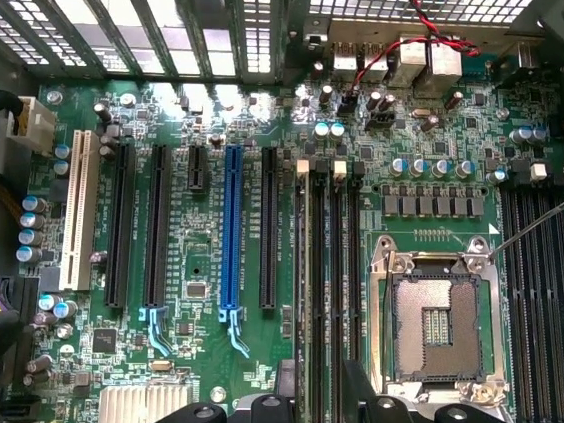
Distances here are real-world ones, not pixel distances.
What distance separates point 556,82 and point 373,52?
0.414ft

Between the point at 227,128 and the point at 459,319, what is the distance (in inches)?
6.84

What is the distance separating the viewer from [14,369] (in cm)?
19.3

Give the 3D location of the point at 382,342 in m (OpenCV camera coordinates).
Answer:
(0.056, 0.073, 0.215)

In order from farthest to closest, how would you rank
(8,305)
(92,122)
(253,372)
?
(92,122) > (253,372) > (8,305)

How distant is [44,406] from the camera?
20.3 cm

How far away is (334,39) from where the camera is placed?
8.89 inches

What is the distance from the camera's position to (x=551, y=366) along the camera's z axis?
0.215m

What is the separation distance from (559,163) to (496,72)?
69mm

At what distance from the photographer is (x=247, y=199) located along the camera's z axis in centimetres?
22.8

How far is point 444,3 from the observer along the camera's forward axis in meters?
0.198

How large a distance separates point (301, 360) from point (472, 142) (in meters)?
0.166

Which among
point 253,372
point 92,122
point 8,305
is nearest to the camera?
point 8,305

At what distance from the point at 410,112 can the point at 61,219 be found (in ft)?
0.700

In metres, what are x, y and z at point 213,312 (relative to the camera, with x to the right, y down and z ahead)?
(-0.038, 0.056, 0.216)

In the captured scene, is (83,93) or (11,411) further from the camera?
(83,93)

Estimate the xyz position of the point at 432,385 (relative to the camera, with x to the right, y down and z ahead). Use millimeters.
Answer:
(83, 96, 211)

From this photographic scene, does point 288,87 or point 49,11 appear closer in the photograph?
point 49,11

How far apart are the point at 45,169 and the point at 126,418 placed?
0.143 m

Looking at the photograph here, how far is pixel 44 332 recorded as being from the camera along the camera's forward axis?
0.686ft

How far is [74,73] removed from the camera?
23.1 cm

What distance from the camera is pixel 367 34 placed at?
0.221 meters
